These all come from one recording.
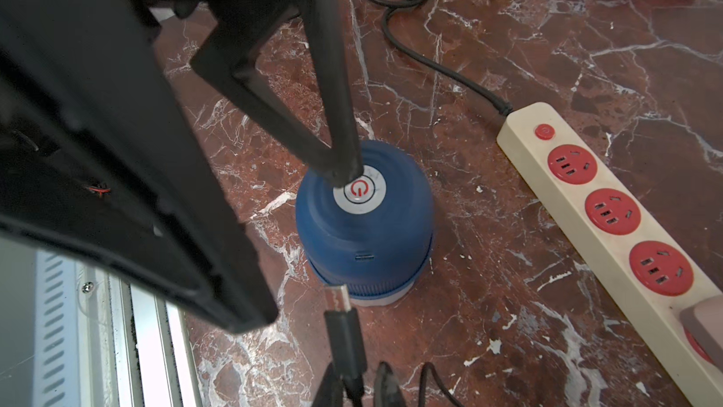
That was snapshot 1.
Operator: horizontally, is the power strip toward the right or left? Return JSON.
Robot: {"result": "right"}
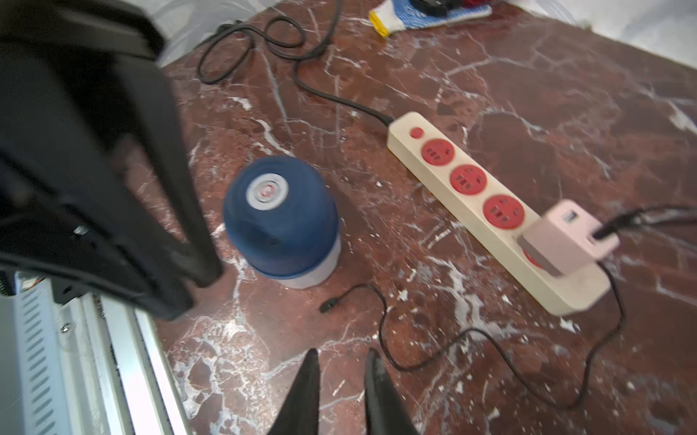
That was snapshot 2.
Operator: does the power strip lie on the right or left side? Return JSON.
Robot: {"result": "right"}
